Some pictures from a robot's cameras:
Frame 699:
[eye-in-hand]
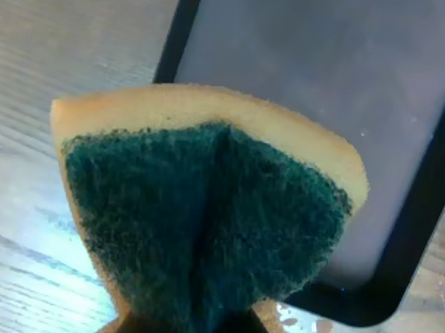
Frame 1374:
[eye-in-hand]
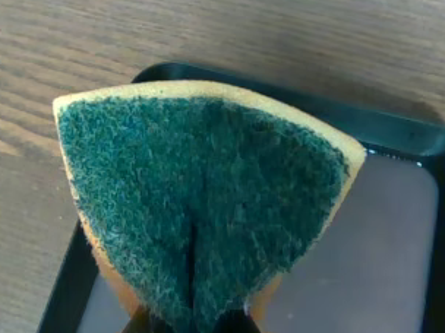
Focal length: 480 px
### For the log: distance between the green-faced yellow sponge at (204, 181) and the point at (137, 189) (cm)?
1.2

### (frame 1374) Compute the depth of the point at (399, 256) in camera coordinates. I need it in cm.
26.5

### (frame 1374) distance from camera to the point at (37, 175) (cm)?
27.9

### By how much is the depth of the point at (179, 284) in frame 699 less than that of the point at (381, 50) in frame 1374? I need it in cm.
22.4

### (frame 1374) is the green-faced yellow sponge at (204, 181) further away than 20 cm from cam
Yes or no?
No

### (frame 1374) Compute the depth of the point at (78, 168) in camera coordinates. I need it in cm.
8.3

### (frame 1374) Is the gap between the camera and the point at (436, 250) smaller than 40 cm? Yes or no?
Yes

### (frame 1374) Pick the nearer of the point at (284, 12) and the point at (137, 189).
point at (137, 189)

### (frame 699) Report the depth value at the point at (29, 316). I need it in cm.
35.2

